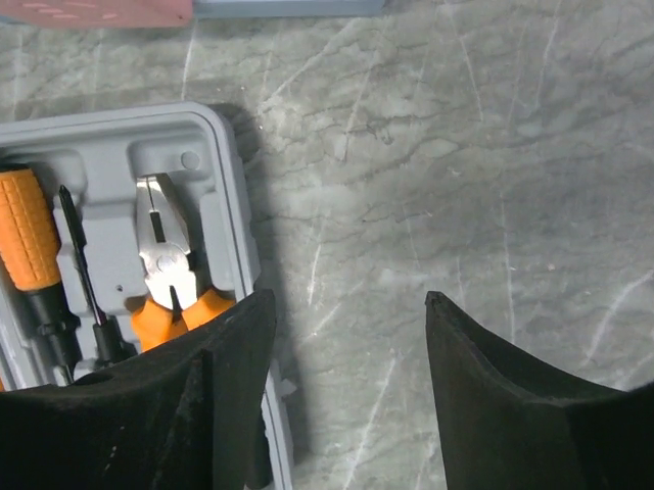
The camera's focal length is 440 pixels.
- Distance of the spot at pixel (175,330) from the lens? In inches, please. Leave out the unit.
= 8.1
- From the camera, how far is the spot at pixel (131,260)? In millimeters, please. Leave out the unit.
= 207
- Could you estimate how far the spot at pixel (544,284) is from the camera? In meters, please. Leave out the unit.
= 0.200
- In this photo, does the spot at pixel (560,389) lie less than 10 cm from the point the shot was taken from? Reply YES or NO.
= YES.
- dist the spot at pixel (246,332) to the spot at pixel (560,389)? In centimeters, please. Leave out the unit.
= 7.6
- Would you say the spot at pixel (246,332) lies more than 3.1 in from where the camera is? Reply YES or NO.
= YES.
